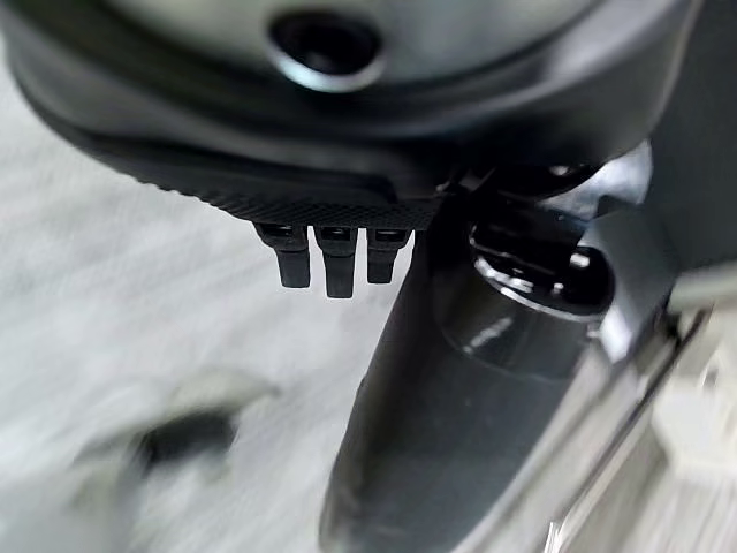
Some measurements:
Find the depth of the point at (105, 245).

It's roughly 56 cm from the lens.

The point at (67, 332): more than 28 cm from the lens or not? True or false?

True

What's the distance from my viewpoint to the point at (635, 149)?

Approximately 6 cm.

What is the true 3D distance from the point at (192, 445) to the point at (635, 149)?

I'd say 65 cm.

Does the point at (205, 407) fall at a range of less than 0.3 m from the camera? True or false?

False

